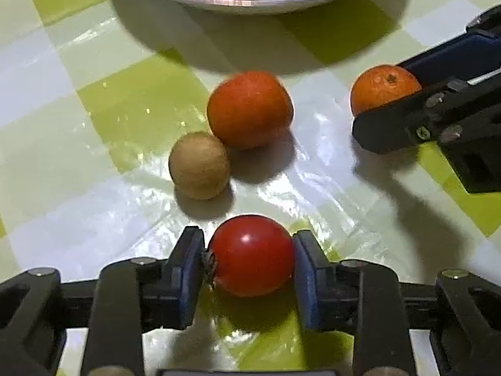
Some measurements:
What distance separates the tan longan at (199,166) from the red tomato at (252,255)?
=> approx 4.8cm
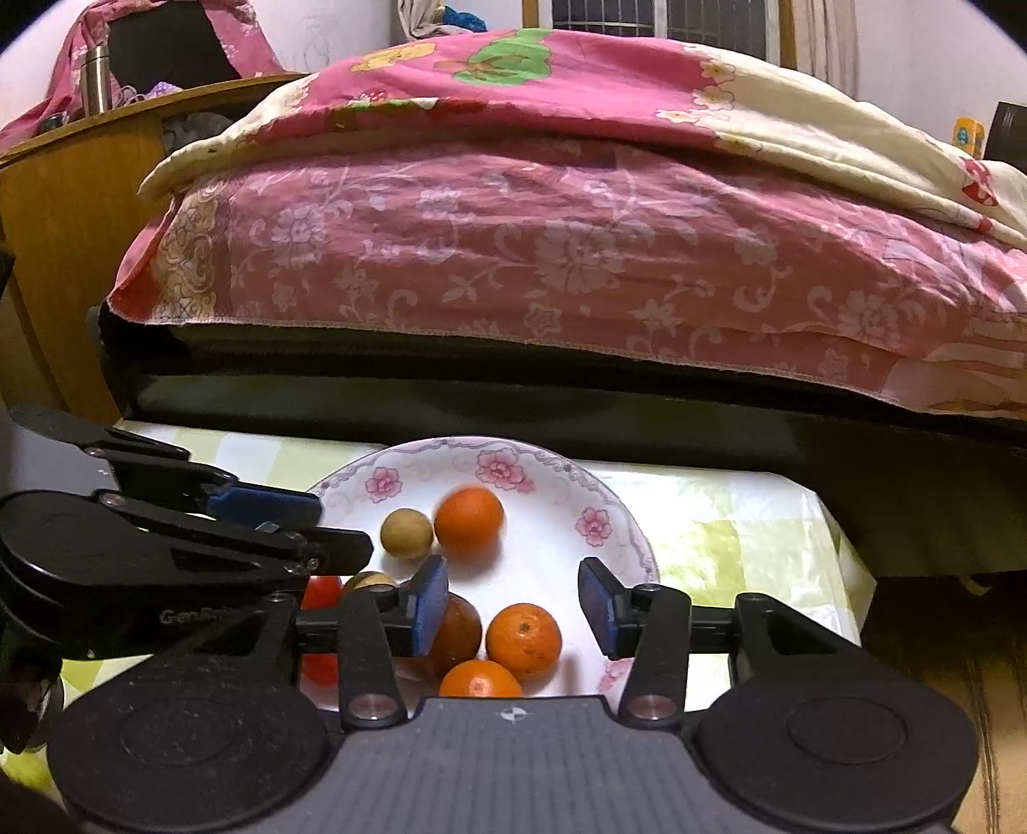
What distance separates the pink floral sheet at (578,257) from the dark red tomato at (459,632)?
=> approx 17.8cm
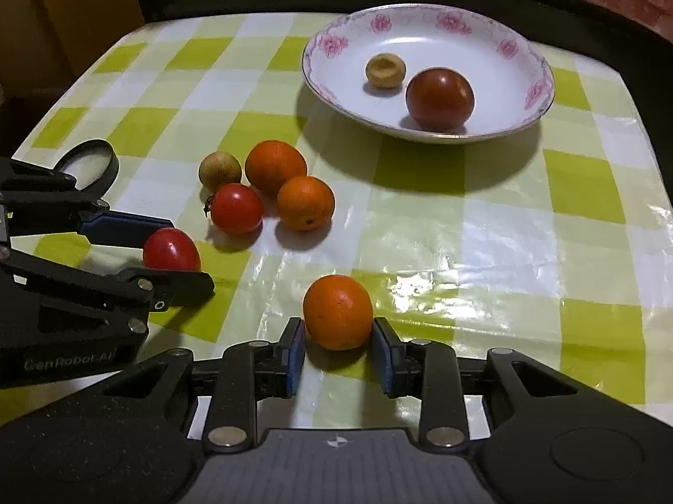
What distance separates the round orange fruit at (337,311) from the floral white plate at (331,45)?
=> approx 22.4cm
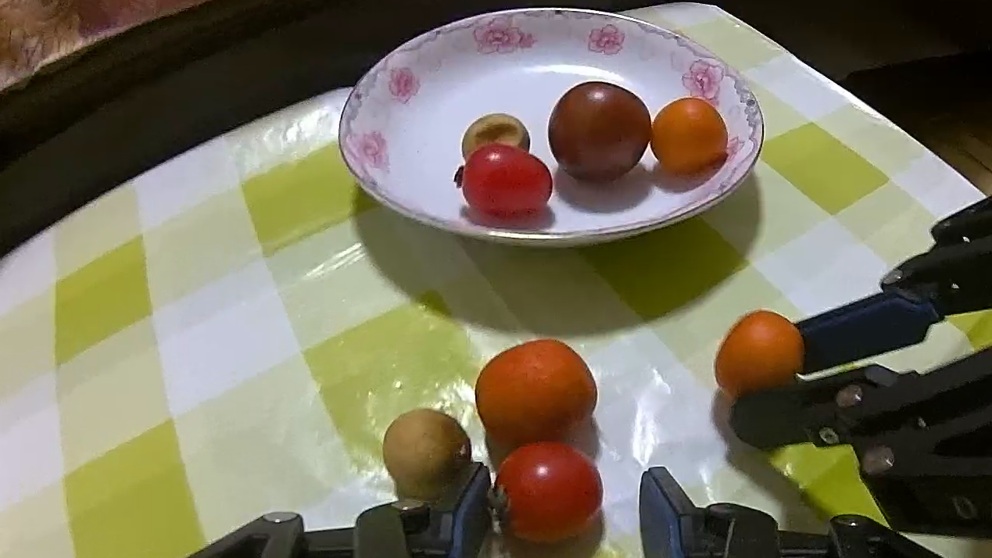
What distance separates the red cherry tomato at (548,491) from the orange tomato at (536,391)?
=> approx 3.0cm
